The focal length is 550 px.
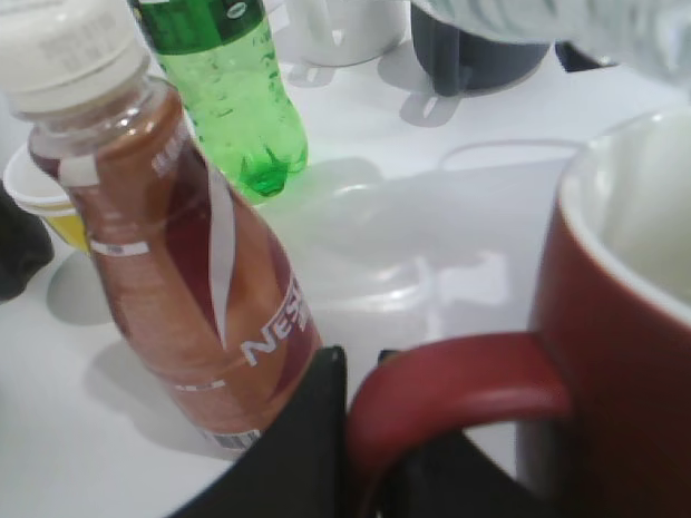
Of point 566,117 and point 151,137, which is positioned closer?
point 151,137

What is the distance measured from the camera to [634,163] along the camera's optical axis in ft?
0.338

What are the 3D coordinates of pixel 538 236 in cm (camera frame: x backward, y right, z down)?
(-25.5, 9.0, -1.0)

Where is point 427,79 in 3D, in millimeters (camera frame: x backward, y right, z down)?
(-374, 56, -124)

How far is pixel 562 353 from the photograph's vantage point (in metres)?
0.077

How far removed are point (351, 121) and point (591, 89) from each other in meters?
0.147

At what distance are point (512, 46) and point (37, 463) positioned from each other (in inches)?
12.62

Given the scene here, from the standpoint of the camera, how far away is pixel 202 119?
0.287 metres

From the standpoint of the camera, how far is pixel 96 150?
4.86 inches

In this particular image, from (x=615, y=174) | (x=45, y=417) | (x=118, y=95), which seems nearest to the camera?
(x=615, y=174)

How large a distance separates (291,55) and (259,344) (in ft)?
1.097

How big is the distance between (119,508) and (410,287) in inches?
5.67

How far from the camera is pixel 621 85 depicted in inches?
12.76

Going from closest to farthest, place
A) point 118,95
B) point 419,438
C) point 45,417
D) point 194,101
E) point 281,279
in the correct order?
point 419,438 < point 118,95 < point 281,279 < point 45,417 < point 194,101

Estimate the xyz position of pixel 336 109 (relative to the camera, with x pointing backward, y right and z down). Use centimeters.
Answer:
(-37.1, -0.6, -10.2)

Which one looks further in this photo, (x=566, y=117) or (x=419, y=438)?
(x=566, y=117)

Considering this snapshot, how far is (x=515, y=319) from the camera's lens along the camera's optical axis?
0.745ft

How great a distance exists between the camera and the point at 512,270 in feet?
0.805

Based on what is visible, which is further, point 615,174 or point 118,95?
point 118,95

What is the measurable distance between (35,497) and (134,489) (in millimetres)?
42

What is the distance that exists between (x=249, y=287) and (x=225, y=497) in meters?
0.097

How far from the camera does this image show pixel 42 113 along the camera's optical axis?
4.66 inches

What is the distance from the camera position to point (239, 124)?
291 mm
